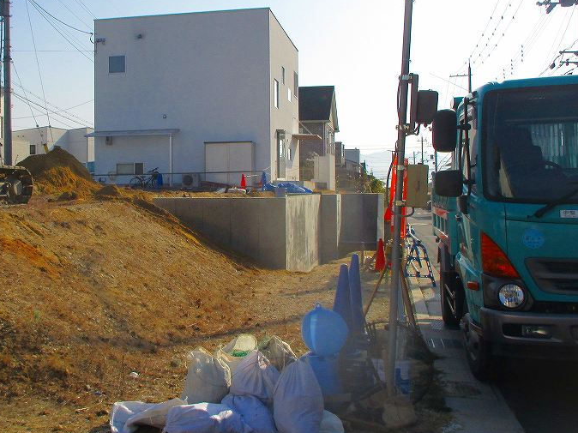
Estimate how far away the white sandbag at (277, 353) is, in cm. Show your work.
Edges: (265, 337), (288, 364)
Real size ≈ 29.3 cm
Size in the image = √((288 − 265)² + (364 − 337)²) = 35 px
Focal length ≈ 690 px
Depth = focal length × real size / size in the image = 690 × 29.3 / 35 = 577.6 cm
